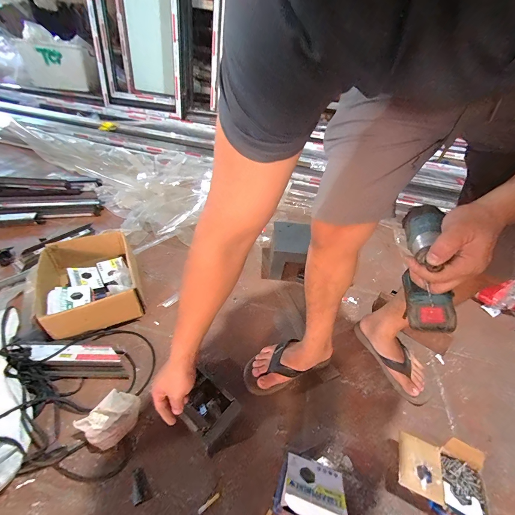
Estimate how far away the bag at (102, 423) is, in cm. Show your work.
Opposite edges: (87, 441), (140, 397)
Physical size ≈ 16.8 cm
Size in pixels = sqrt((140 - 87)^2 + (441 - 397)^2) = 69 px
Focal length ≈ 250 px
Depth = focal length * physical size / size in pixels = 250 * 16.8 / 69 = 60.9 cm
